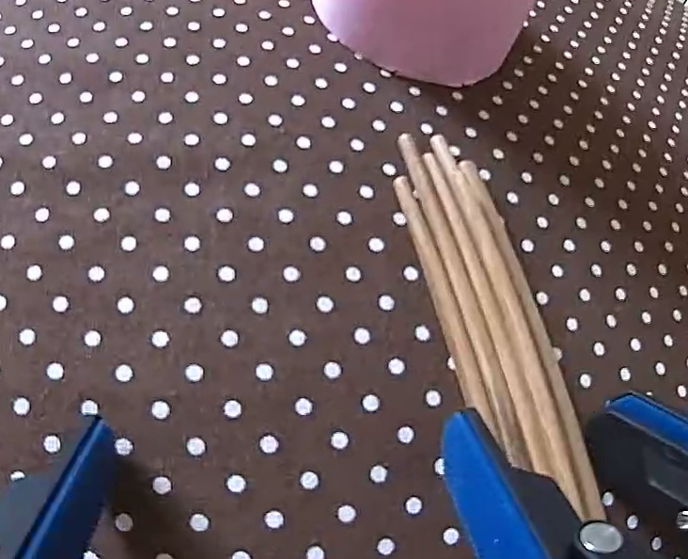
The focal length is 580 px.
What is the distance between the camera and the spot at x=497, y=521 (centimetres)? Format: JSON -> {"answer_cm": 9.1}
What is the distance between the camera and the spot at x=229, y=301 (centimetres)? Format: JSON -> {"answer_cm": 15.5}
What is the distance between the camera and the spot at x=127, y=132 (centimetres)? Format: JSON -> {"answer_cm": 17.1}
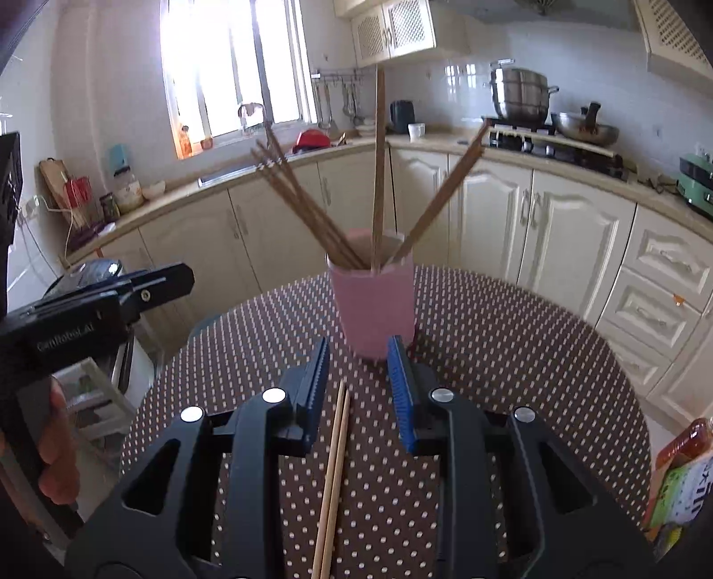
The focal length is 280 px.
What is the distance between the camera and the spot at x=503, y=132 (centimetres)? Format: JSON -> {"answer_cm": 92.5}
What is the distance between the camera and the spot at x=325, y=127 (centimetres)? Format: JSON -> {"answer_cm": 167.6}
What is the distance between the camera and the spot at x=305, y=94 (centimetres)? Format: JSON -> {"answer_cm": 156.2}
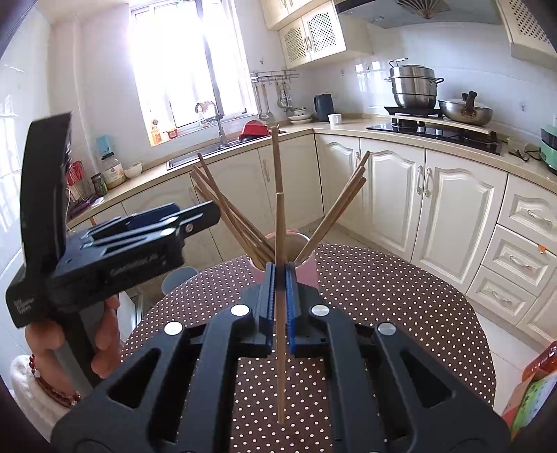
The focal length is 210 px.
What is the distance between the camera and the spot at x=260, y=210 (centimetres)? Format: JSON -> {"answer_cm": 140.2}
What is the distance between the camera and the spot at x=213, y=324 (centimetres)? Format: JSON -> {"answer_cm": 6.8}
What is the distance between the camera and the spot at x=371, y=353 (centimetres)? Format: JSON -> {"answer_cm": 6.1}
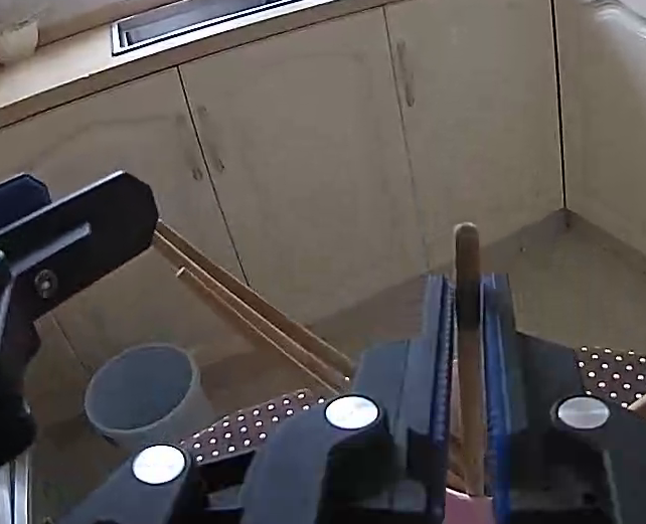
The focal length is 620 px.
What is the distance between the camera and the spot at x=51, y=230 (centimetres)? Format: JSON -> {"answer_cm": 12.6}
What is the distance between the camera and the spot at x=533, y=246 (centimetres)? Format: JSON -> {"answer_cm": 163.9}
What is the distance between the camera and the spot at x=503, y=447 (centimetres)? Format: JSON -> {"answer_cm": 8.0}
